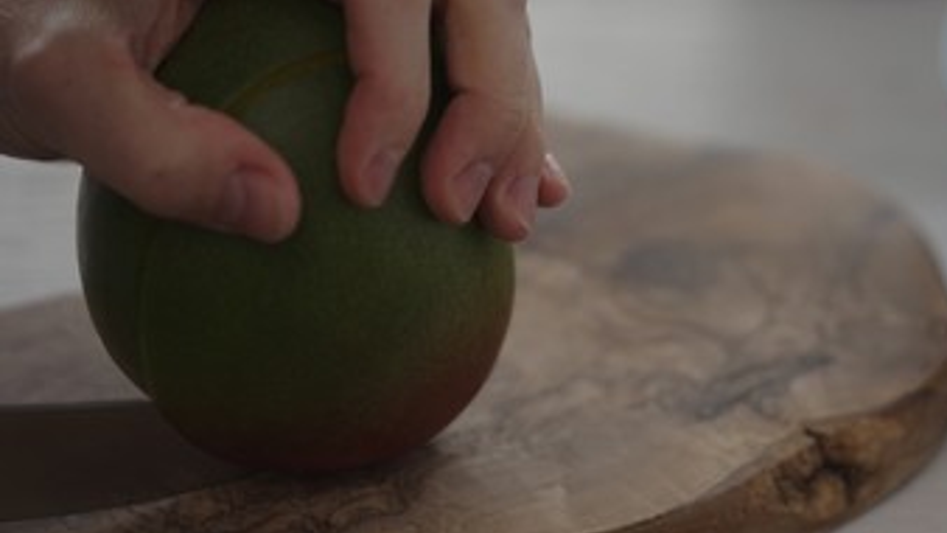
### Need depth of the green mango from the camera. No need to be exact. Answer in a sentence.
The green mango appears at a camera distance of 66 cm.

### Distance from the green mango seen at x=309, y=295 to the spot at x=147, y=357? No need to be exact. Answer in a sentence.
As the crow flies, the spot at x=147, y=357 to the green mango seen at x=309, y=295 is 4 cm.

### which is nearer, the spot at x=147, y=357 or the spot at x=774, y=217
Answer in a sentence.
Of the spot at x=147, y=357 and the spot at x=774, y=217, the lower depth value goes to the spot at x=147, y=357.

